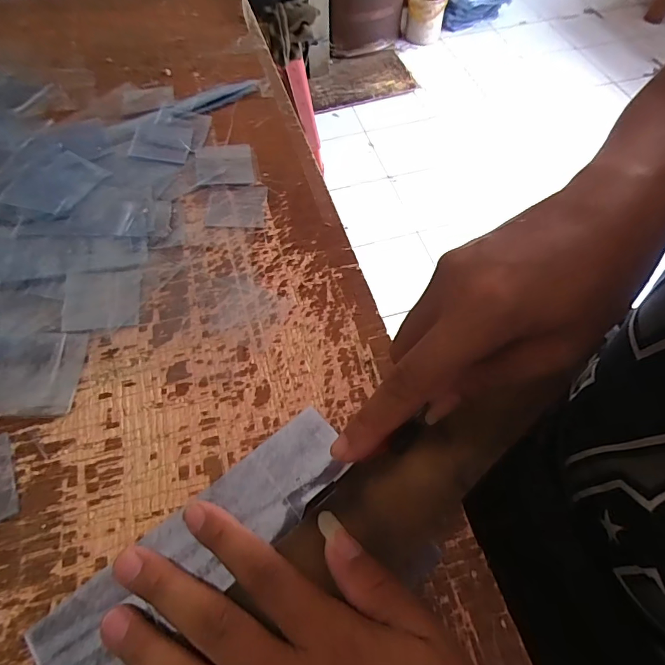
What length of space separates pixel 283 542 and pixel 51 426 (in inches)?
5.95

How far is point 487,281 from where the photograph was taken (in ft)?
0.576

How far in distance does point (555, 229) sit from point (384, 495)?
0.518 feet

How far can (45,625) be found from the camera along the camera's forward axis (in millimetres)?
193

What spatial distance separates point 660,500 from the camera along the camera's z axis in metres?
0.242

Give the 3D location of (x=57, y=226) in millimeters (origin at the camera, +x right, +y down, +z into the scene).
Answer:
(-202, -78, 307)

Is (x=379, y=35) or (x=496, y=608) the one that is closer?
(x=496, y=608)

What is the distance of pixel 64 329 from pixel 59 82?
28.2 centimetres

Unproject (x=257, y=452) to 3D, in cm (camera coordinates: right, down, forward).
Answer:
(-4.2, 6.8, 23.6)

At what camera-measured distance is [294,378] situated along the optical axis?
0.866ft

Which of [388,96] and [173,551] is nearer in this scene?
[173,551]

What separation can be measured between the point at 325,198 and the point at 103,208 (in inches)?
6.71

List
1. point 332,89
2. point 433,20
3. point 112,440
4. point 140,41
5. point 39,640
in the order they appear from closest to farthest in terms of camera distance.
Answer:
1. point 39,640
2. point 112,440
3. point 140,41
4. point 332,89
5. point 433,20

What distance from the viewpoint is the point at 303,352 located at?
27.4 centimetres

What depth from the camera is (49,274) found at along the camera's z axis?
28.7 centimetres

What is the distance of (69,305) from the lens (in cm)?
27.9

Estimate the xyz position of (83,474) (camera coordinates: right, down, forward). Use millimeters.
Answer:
(-137, 78, 230)

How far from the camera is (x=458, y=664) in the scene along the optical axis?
0.165 m

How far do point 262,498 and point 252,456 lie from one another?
24 millimetres

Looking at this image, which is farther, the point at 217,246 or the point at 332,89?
the point at 332,89

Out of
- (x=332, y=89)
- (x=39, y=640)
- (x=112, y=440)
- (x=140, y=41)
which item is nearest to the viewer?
(x=39, y=640)

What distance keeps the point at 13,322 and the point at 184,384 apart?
120 mm

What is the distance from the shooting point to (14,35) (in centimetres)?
44.6
